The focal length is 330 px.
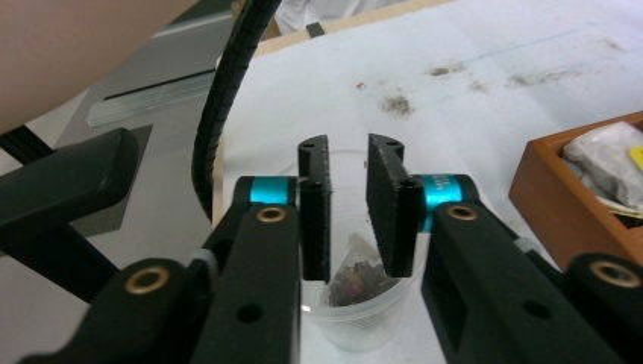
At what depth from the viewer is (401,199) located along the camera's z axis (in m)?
0.085

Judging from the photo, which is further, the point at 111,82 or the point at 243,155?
the point at 111,82

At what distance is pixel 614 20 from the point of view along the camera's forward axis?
0.332 m

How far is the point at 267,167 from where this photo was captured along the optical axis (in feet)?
0.931

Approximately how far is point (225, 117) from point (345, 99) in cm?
12.8

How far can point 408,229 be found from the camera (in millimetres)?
88

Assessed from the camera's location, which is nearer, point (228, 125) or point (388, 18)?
point (228, 125)

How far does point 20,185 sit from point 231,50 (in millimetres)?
241

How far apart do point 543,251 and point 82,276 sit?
411 mm

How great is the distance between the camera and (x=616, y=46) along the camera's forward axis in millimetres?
304

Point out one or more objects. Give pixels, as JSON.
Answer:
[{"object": "clear plastic cup", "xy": [357, 302]}]

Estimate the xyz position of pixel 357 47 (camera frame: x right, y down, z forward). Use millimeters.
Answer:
(43, -158, 390)

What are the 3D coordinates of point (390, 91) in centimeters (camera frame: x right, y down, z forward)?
(6.7, -8.7, 32.0)

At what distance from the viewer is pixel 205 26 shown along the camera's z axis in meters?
2.570

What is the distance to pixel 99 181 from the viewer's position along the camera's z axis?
26.5 cm

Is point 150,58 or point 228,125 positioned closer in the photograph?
point 228,125

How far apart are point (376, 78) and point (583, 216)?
0.757 feet

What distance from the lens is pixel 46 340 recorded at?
1066 mm
